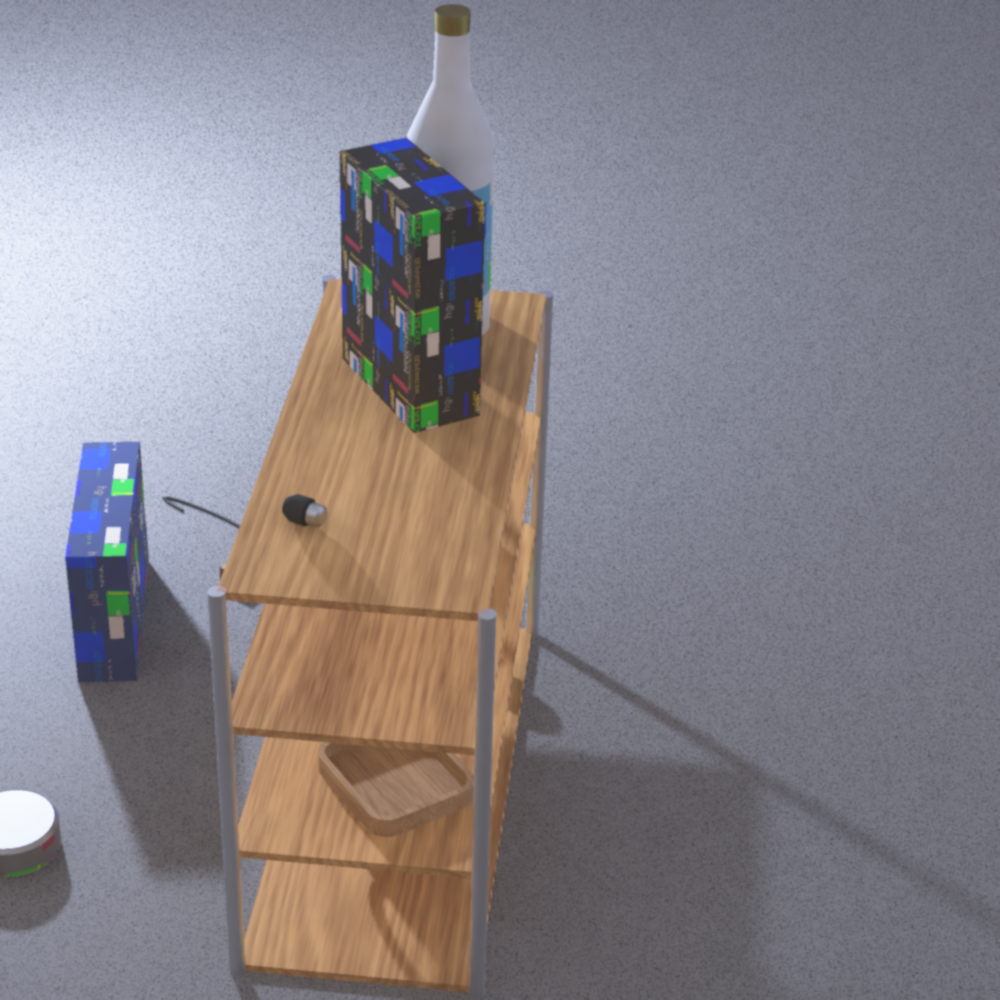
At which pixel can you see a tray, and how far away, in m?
(395, 785), 1.890 m

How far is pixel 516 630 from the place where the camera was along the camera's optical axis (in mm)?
2082

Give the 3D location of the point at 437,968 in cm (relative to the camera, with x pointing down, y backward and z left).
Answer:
(40.2, -189.8, 5.4)

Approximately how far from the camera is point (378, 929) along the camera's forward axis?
1.935m

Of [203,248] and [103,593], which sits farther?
[203,248]

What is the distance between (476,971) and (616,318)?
1.209m

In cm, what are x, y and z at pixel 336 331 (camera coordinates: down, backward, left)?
(-15.3, -201.3, 14.9)

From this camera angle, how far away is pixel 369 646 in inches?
72.45

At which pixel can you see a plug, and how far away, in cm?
[304, 511], 174.1 cm

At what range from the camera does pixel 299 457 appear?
6.022ft

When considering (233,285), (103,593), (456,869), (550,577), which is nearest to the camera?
(456,869)

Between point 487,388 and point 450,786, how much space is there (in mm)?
347

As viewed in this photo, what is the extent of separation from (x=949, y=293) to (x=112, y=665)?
1315mm

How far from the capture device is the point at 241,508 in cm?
248.8

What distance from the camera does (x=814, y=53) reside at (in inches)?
143.36

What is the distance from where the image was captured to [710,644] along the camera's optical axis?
230.1 cm

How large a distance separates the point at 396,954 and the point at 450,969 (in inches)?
1.96

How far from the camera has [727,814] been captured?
2083mm
